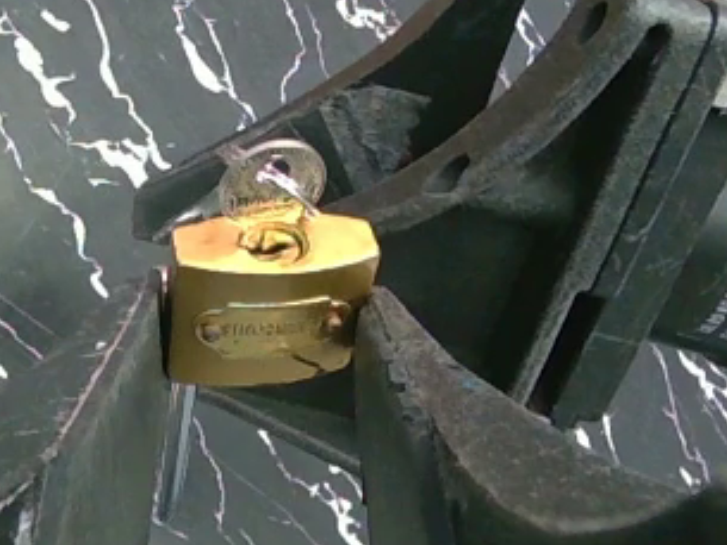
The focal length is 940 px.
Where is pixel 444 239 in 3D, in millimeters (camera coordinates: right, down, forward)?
(14, -6, 168)

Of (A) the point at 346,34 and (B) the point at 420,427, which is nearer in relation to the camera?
(B) the point at 420,427

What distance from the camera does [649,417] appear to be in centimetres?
52.6

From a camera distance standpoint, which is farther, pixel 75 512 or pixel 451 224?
pixel 451 224

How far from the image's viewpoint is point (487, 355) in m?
0.18

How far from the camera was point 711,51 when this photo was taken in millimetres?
140

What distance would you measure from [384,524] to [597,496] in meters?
0.07

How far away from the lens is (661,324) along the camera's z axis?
0.637 ft

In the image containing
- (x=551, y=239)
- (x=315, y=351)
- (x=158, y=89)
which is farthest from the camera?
(x=158, y=89)

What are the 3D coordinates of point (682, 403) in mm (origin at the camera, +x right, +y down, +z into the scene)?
(178, 72, 552)

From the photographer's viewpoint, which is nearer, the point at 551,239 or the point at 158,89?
the point at 551,239

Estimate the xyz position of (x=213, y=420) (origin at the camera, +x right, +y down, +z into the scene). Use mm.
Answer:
(-54, 53, 339)

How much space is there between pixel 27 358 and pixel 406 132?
0.15m

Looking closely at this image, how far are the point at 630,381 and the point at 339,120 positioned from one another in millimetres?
347

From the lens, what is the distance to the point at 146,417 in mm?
125

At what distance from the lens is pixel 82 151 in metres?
0.33

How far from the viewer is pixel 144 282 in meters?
0.14

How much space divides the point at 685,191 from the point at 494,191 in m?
0.03

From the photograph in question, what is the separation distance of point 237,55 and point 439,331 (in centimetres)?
24.1

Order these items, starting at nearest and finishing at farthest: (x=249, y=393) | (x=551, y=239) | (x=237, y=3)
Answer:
1. (x=551, y=239)
2. (x=249, y=393)
3. (x=237, y=3)

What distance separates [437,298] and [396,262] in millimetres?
11

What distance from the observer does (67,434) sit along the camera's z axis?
0.09 m

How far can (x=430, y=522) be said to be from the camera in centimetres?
8.0
